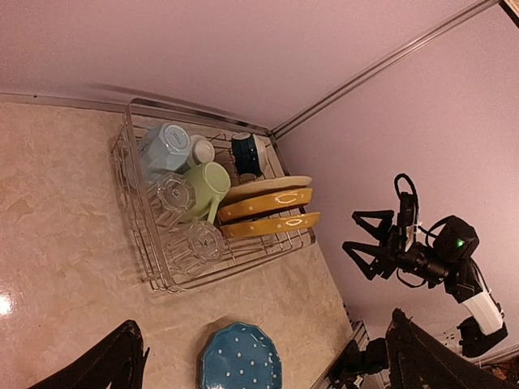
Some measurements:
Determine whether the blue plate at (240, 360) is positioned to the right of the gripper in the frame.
No.

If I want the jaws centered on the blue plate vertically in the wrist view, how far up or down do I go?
Moving 38.9 centimetres down aligns it.

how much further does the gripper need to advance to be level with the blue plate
22.3 centimetres from the fingertips.

